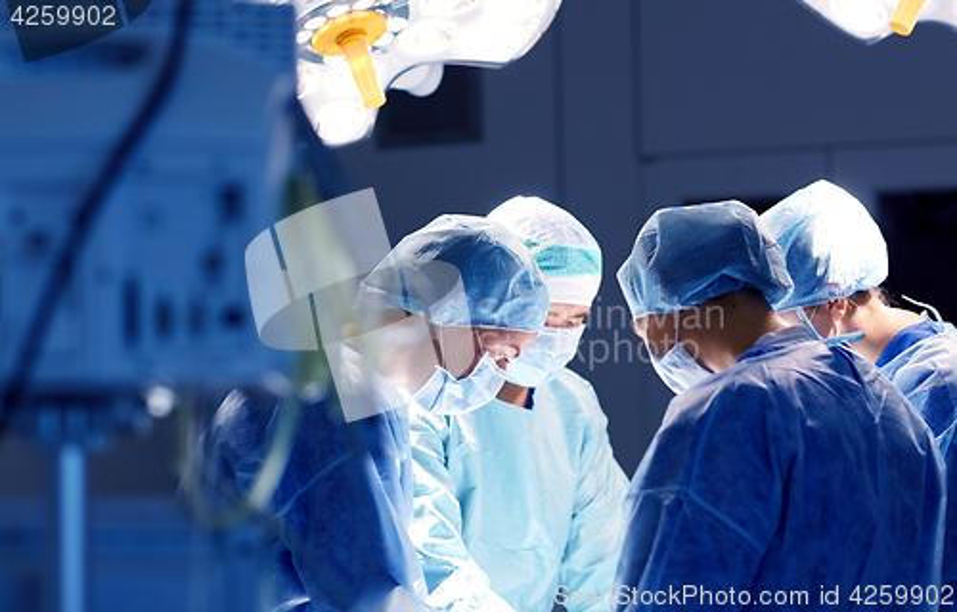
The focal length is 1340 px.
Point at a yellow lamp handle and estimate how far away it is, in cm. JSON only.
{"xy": [362, 67], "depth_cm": 184.6}
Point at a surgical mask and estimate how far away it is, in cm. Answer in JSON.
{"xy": [460, 389], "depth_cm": 213.8}
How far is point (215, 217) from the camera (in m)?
1.326
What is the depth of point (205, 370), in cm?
132.6
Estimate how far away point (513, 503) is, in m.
2.495
